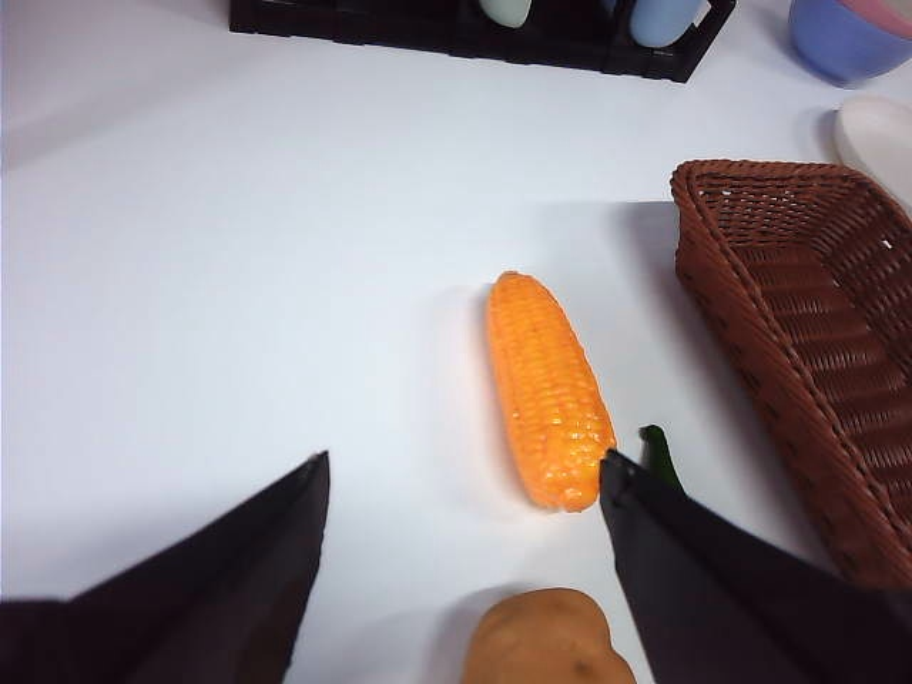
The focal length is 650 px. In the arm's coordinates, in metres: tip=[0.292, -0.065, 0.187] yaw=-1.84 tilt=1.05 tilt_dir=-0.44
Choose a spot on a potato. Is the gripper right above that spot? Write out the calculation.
Potato: pixel (549, 643)
Going straight down, the gripper lands at: (350, 661)
Offset right in the image: about 0.064 m
Offset up in the image: about -0.001 m
Image right, in the arm's axes = (cos(yaw), sin(yaw)) = (cos(-1.84), sin(-1.84)) = (-0.266, -0.964)
Image up, in the arm's axes = (-sin(yaw), cos(yaw)) = (0.964, -0.266)
Move = offset right * image right + offset up * image up = 0.064 * (-0.266, -0.964) + (-0.001) * (0.964, -0.266) = (-0.018, -0.061) m
New position = tip + move = (0.292, -0.065) + (-0.018, -0.061) = (0.274, -0.126) m
Length of the move = sqrt((-0.018)^2 + (-0.061)^2) = 0.064 m
Lined up (within 0.02 m)? 0.064 >= 0.02, so no
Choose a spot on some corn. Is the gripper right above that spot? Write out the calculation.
Corn: pixel (549, 386)
Going straight down, the gripper lands at: (350, 661)
Offset right in the image: about 0.074 m
Offset up in the image: about 0.112 m
Image right, in the arm's axes = (cos(yaw), sin(yaw)) = (cos(-1.84), sin(-1.84)) = (-0.266, -0.964)
Image up, in the arm's axes = (-sin(yaw), cos(yaw)) = (0.964, -0.266)
Move = offset right * image right + offset up * image up = 0.074 * (-0.266, -0.964) + 0.112 * (0.964, -0.266) = (0.088, -0.101) m
New position = tip + move = (0.292, -0.065) + (0.088, -0.101) = (0.380, -0.166) m
Length of the move = sqrt(0.088^2 + (-0.101)^2) = 0.134 m
Lined up (within 0.02 m)? 0.134 >= 0.02, so no
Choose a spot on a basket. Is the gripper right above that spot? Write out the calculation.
Basket: pixel (814, 329)
Going straight down, the gripper lands at: (350, 661)
Offset right in the image: about 0.280 m
Offset up in the image: about 0.212 m
Image right, in the arm's axes = (cos(yaw), sin(yaw)) = (cos(-1.84), sin(-1.84)) = (-0.266, -0.964)
Image up, in the arm's axes = (-sin(yaw), cos(yaw)) = (0.964, -0.266)
Move = offset right * image right + offset up * image up = 0.280 * (-0.266, -0.964) + 0.212 * (0.964, -0.266) = (0.130, -0.326) m
New position = tip + move = (0.292, -0.065) + (0.130, -0.326) = (0.422, -0.391) m
Length of the move = sqrt(0.130^2 + (-0.326)^2) = 0.351 m
Lined up (within 0.02 m)? 0.351 >= 0.02, so no
